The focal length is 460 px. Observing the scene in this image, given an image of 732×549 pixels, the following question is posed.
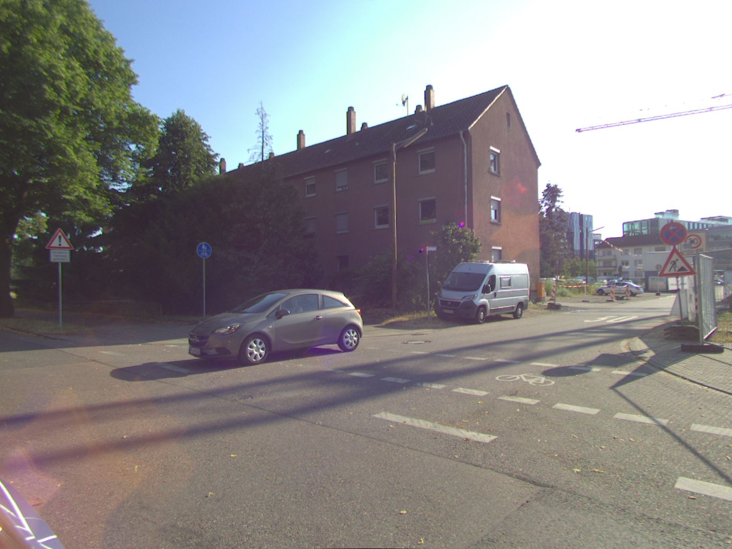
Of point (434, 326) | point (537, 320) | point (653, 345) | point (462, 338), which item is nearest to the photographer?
point (653, 345)

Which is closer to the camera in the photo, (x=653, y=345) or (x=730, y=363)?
(x=730, y=363)

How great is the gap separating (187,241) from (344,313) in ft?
44.0

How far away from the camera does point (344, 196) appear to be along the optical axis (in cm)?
2997

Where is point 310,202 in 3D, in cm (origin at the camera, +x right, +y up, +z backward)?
(-386, 493, -3214)

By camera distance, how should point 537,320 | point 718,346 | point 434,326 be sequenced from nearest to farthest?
point 718,346, point 434,326, point 537,320

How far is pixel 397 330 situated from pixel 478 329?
2919mm

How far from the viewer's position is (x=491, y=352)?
33.0 feet

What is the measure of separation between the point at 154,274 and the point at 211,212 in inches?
154

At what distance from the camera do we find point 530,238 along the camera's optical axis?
2949cm

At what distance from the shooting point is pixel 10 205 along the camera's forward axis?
870 inches

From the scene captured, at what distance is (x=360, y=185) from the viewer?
2899cm

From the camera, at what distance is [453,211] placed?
2455 cm

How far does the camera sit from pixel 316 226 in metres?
31.8

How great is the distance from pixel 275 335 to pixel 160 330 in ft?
26.5

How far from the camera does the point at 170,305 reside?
21937 millimetres

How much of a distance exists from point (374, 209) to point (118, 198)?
594 inches

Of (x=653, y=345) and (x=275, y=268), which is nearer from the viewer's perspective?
(x=653, y=345)

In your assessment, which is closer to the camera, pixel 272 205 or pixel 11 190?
pixel 272 205

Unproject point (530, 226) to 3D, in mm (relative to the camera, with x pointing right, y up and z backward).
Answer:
(10760, 3018, -29560)

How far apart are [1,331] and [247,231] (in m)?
10.3

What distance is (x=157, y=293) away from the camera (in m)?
21.5

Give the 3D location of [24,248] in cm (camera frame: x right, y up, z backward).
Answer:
(-2504, 188, -3378)
